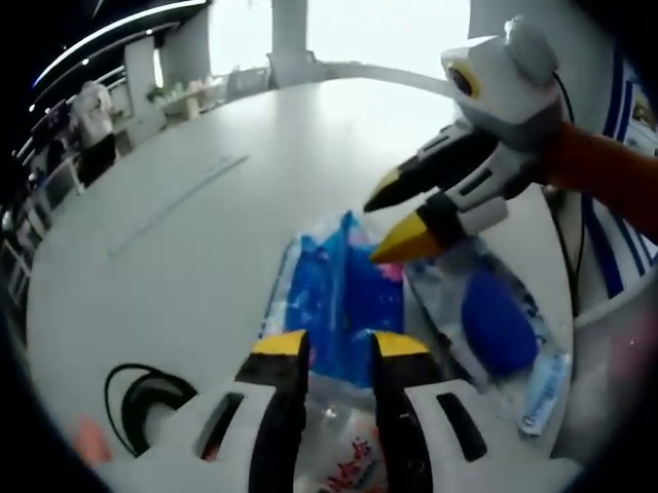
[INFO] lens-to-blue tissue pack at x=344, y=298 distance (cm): 15.6
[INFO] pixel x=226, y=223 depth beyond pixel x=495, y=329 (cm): 9.5
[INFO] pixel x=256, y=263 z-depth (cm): 19.5
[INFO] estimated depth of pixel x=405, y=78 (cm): 157.3
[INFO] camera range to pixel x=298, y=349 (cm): 8.7
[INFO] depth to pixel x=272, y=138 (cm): 40.5
